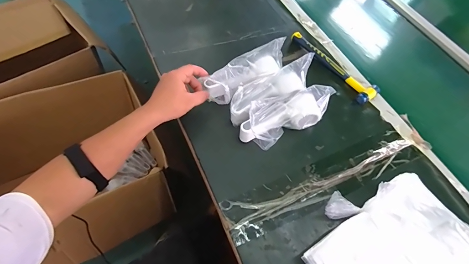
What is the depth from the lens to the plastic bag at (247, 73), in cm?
55.9
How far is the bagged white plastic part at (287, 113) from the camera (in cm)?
53.3
